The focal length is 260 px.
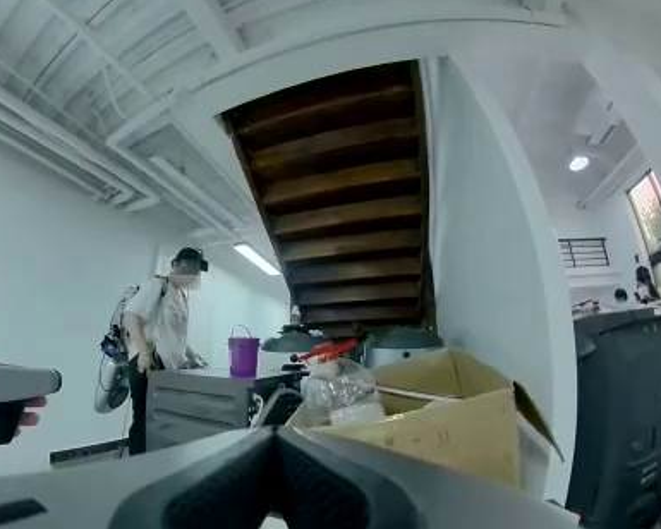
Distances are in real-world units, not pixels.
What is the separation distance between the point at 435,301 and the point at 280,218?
68.74 inches

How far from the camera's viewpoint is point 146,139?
5.631 feet

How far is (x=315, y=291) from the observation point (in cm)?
265.7

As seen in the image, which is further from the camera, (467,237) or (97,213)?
(97,213)

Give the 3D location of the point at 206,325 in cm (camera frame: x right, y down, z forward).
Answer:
(-158.2, 76.6, 301.3)

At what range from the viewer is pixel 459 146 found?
145.6 centimetres

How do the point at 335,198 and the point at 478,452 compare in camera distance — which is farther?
the point at 335,198

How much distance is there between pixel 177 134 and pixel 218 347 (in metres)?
2.62

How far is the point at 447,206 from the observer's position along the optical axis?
1.93 metres

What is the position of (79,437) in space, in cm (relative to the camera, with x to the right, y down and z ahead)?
(-202.3, 137.9, 121.5)

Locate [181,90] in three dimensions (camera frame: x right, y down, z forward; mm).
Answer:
(-797, -1037, 1219)

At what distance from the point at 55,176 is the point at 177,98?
1.41m

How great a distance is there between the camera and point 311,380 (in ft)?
2.54

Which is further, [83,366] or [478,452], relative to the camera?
[83,366]

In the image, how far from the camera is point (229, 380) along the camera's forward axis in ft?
2.56

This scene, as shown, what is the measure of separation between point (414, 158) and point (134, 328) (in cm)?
212.4

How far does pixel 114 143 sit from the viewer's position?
1362 millimetres

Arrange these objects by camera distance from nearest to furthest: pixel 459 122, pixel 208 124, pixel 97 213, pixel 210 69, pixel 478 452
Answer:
pixel 478 452 → pixel 210 69 → pixel 459 122 → pixel 208 124 → pixel 97 213

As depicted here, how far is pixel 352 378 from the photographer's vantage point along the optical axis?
74.8 centimetres

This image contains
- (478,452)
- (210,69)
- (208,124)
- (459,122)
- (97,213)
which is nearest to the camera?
(478,452)

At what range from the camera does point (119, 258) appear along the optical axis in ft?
6.49

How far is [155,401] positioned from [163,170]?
6.028 ft

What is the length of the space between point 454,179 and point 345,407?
5.175 feet
